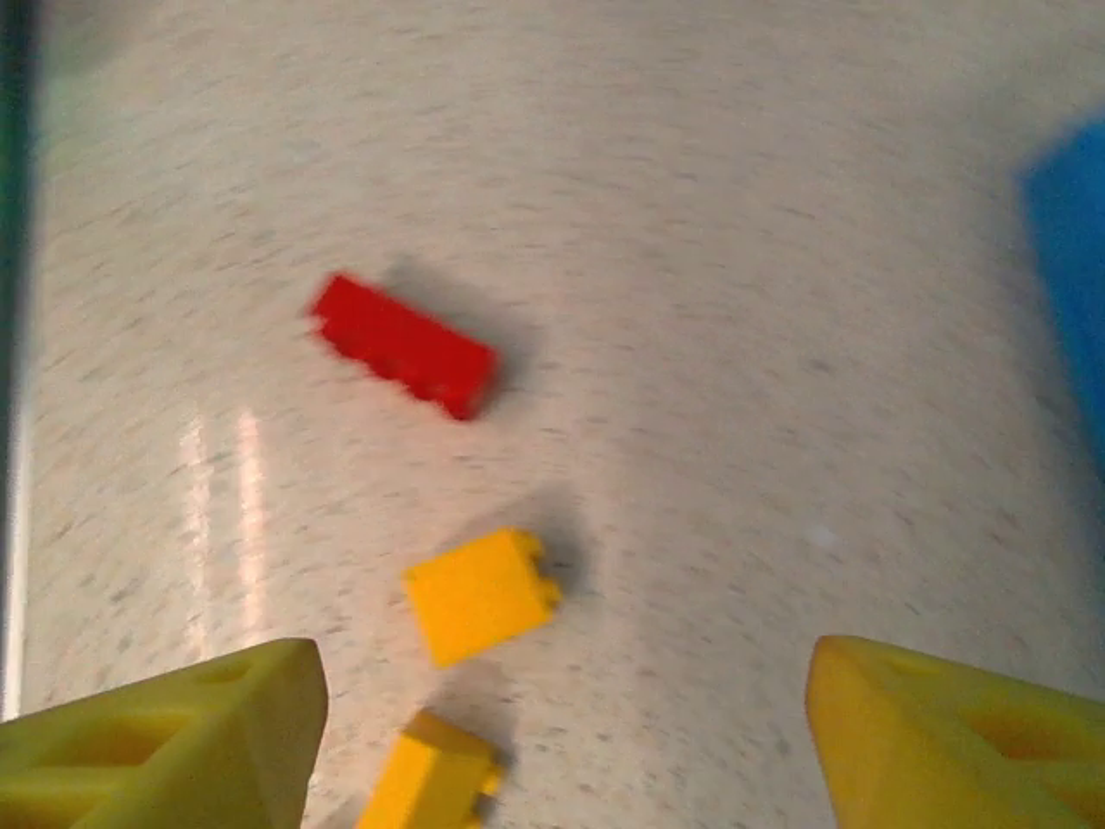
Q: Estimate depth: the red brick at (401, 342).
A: 22.1 centimetres
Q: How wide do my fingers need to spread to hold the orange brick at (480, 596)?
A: 4.0 centimetres
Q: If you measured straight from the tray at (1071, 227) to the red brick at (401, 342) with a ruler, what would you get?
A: 22.9 centimetres
